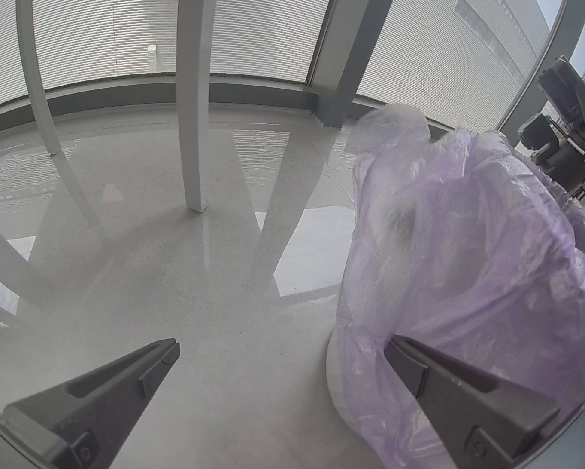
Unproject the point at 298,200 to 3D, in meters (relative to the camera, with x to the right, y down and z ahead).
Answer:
(0.011, -0.055, 0.363)

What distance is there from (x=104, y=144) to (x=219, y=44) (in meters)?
0.389

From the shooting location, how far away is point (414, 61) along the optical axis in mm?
602

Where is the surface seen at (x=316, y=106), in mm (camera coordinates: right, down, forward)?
(71, -360, 577)

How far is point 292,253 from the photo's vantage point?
0.301 metres

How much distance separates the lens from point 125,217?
25.8cm

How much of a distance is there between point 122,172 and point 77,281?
199 mm

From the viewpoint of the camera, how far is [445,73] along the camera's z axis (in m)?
0.660

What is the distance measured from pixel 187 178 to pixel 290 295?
7.67 inches

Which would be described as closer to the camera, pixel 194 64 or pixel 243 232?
pixel 194 64

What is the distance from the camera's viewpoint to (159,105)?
457 millimetres

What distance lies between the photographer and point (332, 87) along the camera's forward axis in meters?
0.495

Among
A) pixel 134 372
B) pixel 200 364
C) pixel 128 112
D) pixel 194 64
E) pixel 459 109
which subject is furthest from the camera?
pixel 459 109

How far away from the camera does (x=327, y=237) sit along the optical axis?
335mm

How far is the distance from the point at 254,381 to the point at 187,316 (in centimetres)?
9.8

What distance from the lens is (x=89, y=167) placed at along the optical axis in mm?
289

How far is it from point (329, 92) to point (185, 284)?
544mm

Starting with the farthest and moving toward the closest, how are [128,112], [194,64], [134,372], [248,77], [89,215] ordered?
1. [248,77]
2. [128,112]
3. [89,215]
4. [194,64]
5. [134,372]

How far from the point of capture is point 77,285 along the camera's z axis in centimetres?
18.7

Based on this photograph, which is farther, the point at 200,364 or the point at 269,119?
the point at 269,119

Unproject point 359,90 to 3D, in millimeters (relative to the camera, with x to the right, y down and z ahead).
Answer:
(231, -478, 656)

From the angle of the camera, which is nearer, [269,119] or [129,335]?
[129,335]

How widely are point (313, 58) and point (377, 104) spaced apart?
29.8 cm
